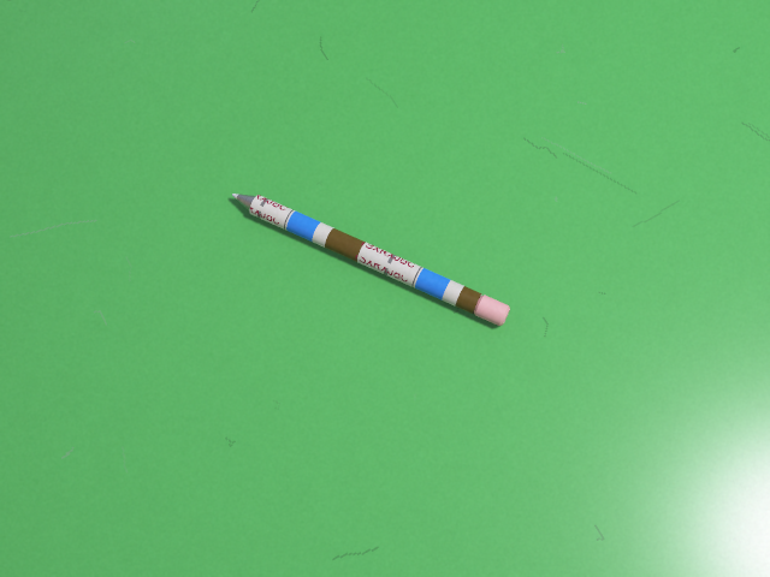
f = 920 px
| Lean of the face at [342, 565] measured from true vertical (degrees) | 90 |
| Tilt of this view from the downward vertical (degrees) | 20 |
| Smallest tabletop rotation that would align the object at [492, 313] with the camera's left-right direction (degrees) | 26 |
